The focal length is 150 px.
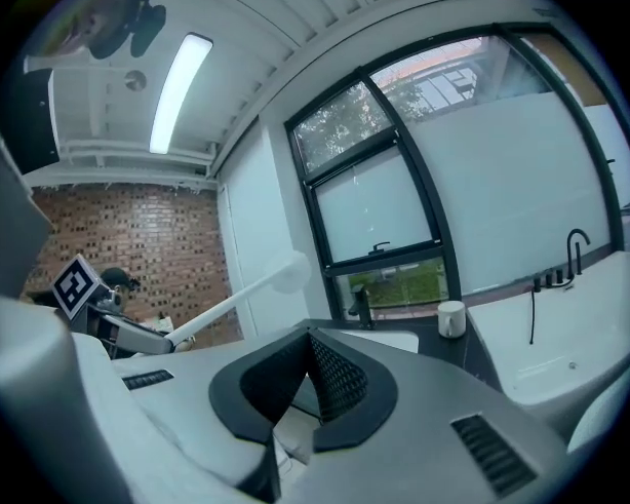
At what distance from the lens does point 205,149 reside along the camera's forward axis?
2.815 meters

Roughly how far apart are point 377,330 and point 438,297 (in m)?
1.131

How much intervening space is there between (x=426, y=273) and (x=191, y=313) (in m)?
3.977

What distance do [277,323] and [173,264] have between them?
2390mm

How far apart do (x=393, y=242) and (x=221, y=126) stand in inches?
153.87

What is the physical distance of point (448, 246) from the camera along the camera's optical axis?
131.8 cm

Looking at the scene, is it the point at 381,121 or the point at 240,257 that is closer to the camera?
the point at 381,121

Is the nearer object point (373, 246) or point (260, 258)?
point (373, 246)

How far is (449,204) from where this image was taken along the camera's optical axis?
1.337 m

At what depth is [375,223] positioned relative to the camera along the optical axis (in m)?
1.849

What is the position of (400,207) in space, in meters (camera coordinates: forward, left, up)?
(1.654, -1.000, 0.511)

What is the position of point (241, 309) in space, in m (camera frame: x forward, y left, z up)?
(3.030, 1.566, -1.240)

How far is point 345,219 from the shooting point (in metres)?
2.074

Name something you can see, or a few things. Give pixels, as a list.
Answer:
- brush (236,298)

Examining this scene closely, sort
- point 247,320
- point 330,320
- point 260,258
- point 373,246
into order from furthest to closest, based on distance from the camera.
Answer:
point 247,320, point 260,258, point 373,246, point 330,320

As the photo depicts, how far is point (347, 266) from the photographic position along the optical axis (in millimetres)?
2004

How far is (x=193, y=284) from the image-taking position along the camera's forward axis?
2.659 m

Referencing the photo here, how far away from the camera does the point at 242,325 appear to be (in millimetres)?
3099
